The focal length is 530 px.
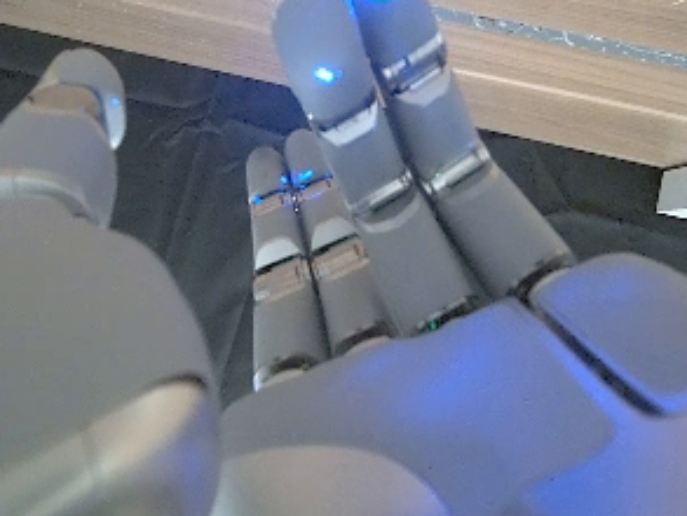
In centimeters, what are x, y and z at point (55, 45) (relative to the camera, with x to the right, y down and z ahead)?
(-34.0, -23.2, 61.2)

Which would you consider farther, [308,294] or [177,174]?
[177,174]

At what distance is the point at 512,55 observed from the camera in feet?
1.141

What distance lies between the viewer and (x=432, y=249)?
0.355ft

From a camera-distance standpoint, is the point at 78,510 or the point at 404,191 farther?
the point at 404,191

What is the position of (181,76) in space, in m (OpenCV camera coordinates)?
(-0.186, -0.194, 0.598)

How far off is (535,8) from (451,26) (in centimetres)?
6.2

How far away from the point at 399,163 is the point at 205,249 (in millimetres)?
506

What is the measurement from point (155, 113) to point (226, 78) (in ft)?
0.298

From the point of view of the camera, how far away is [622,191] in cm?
55.3

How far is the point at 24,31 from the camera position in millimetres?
617

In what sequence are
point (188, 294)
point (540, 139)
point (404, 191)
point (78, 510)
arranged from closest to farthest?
1. point (78, 510)
2. point (404, 191)
3. point (540, 139)
4. point (188, 294)

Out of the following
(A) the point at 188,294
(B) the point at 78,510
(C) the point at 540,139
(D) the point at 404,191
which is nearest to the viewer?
(B) the point at 78,510

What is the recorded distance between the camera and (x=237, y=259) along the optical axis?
1.929ft

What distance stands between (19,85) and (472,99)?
0.528 m

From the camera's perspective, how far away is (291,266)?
0.142m

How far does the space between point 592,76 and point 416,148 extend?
299 mm

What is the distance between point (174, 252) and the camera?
0.597 meters

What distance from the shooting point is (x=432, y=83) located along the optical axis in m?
0.110

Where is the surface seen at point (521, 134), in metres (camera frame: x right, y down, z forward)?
(0.187, -0.119, 0.540)

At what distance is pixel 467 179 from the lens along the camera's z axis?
0.112 metres

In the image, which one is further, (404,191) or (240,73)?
(240,73)

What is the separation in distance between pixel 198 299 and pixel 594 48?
0.451 m
